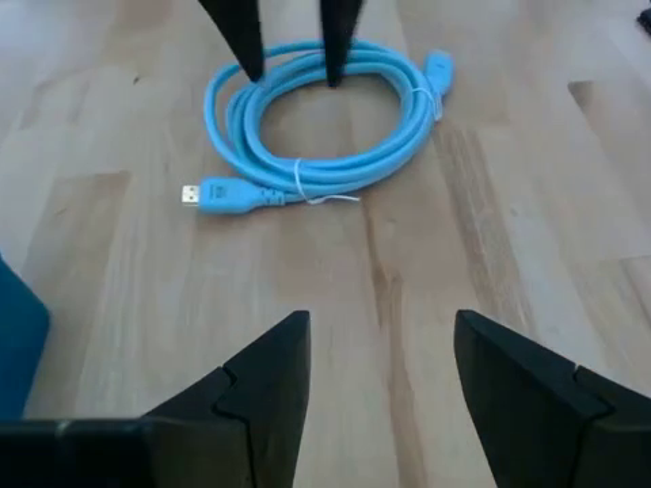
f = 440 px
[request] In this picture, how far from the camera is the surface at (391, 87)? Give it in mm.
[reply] 293 millimeters
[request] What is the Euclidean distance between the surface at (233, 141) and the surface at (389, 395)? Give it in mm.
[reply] 164 millimeters
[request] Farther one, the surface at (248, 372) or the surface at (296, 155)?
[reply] the surface at (296, 155)
